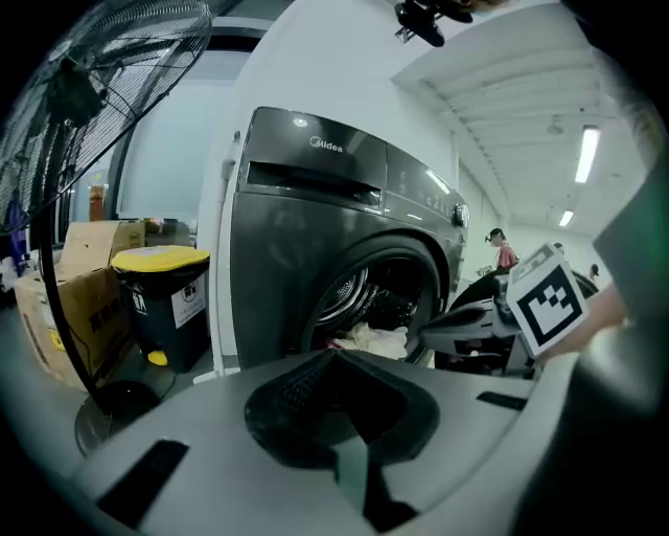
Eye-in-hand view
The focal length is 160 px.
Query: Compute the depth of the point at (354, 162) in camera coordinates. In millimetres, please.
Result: 200
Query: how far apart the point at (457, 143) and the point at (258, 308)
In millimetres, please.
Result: 2732
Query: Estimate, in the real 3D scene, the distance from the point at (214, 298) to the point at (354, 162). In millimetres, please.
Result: 468
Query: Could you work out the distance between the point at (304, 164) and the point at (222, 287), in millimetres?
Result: 710
